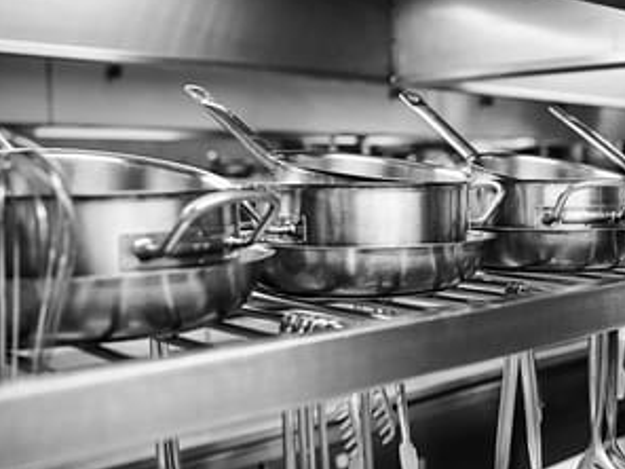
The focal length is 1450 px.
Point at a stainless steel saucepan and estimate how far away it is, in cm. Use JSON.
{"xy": [357, 191], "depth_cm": 145.5}
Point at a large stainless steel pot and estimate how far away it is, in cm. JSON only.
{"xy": [108, 208], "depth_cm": 123.5}
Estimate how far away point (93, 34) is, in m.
2.854
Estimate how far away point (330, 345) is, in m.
1.263
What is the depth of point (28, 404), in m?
1.082
